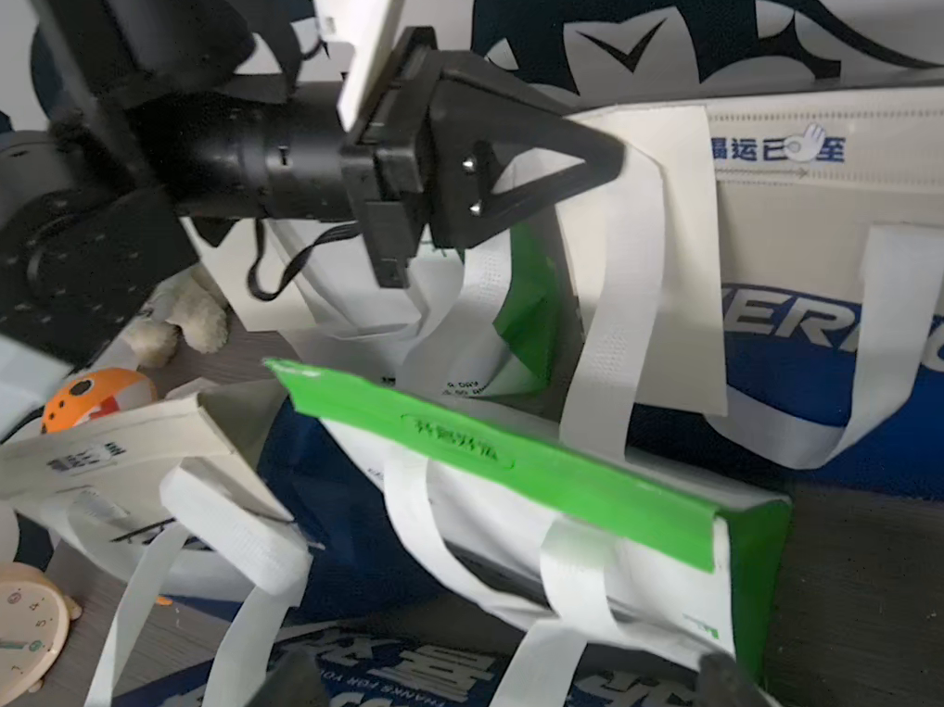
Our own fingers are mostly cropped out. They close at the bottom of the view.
Q1. Is the cream takeout receipt at (690, 268) beyond where the jaws end up after a 500 mm advance along their pointing direction?
1. Yes 2. No
A1. 2

Q2. Relative to the hand, does the cream takeout receipt at (690, 268) fall on the left or right?
1. right 2. left
A2. 1

